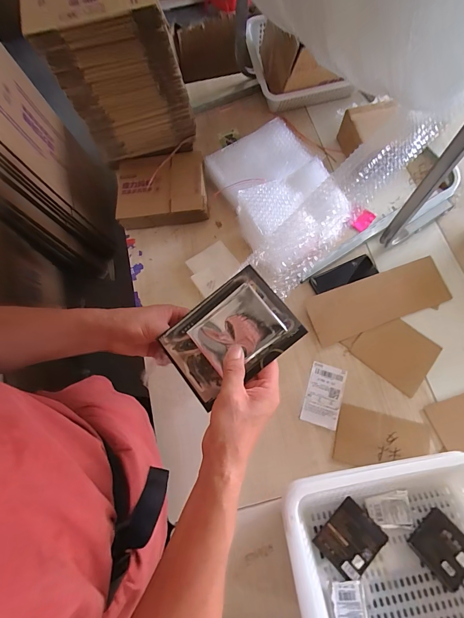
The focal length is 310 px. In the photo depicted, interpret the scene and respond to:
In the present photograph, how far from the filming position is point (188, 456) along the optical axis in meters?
0.655

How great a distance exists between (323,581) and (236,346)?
0.438m

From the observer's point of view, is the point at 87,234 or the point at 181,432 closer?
the point at 181,432

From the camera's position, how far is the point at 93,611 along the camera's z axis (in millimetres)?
267

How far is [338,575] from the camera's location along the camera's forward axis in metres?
0.507

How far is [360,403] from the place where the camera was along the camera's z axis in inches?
26.81

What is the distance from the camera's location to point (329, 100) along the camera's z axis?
94.4 centimetres

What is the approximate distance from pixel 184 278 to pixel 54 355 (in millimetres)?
407

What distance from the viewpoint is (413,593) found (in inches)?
19.59

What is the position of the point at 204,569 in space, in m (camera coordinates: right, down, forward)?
(-0.025, 0.230, 0.278)

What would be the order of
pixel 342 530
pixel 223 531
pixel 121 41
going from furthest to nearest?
pixel 121 41
pixel 342 530
pixel 223 531

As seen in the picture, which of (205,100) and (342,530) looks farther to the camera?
(205,100)

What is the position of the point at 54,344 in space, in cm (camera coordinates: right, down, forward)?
(-23.0, 4.6, 40.7)

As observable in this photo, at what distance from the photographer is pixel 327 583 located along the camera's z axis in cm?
50.4

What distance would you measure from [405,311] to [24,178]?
1.322 metres

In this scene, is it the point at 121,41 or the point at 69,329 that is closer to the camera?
the point at 69,329

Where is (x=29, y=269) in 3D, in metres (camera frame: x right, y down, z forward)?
(-0.786, -0.155, 1.219)

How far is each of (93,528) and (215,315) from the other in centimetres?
24.8

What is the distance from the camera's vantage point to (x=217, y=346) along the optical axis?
390 millimetres

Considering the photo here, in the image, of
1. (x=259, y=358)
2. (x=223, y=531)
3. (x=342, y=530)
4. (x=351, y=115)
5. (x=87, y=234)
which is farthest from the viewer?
(x=87, y=234)

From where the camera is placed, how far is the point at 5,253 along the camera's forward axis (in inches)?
43.24

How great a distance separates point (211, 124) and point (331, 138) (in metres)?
0.366

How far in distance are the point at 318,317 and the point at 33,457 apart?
0.604 metres
